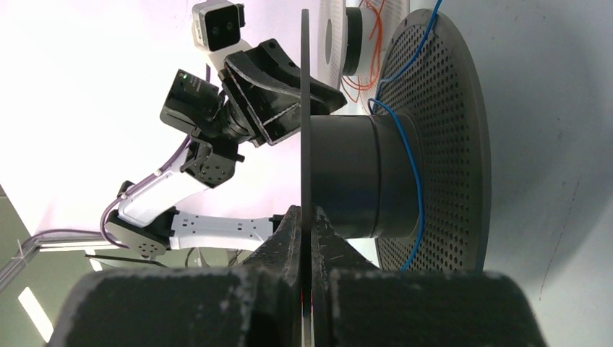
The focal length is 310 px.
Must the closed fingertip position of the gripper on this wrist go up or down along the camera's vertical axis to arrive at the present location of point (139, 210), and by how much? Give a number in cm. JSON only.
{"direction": "down", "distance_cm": 4.3}

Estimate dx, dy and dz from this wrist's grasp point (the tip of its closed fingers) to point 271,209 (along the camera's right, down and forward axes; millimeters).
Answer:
(-123, 96, 873)

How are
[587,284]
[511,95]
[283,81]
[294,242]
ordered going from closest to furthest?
[294,242] → [587,284] → [511,95] → [283,81]

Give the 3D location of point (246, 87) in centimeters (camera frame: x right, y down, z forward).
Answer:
(-6.4, -8.9, 31.4)

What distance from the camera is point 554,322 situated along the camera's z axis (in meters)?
0.144

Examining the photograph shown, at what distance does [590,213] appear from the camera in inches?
4.98

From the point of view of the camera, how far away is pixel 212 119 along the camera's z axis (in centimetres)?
38.8

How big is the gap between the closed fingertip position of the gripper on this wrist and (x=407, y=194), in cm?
7.1

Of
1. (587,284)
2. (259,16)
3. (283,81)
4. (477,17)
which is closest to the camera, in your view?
(587,284)

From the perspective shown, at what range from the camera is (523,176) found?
6.38 inches

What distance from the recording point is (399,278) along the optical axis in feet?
0.111

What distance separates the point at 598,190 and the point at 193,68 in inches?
31.50

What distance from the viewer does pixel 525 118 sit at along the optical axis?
0.160 metres

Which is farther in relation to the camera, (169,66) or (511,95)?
(169,66)

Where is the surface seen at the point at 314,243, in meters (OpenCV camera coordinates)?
(0.002, 0.021, 0.095)

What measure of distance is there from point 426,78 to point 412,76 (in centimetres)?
2.0

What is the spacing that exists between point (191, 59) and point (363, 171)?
0.707 meters

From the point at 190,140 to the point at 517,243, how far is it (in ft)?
1.358

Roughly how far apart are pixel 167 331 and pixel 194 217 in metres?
0.631

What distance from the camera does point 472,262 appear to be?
134mm

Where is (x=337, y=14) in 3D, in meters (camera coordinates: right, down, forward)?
(0.030, -0.168, 0.325)

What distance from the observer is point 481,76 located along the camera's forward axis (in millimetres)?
196

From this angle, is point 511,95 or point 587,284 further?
point 511,95

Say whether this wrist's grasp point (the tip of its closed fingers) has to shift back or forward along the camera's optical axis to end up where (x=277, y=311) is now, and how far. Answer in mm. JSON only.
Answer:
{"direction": "back", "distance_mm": 110}

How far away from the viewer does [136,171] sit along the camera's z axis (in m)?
0.902

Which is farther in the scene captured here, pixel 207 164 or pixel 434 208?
pixel 207 164

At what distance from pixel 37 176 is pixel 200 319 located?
1150mm
